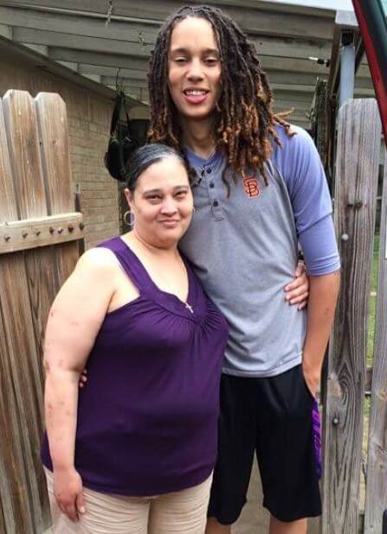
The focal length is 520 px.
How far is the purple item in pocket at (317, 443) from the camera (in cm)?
186.0
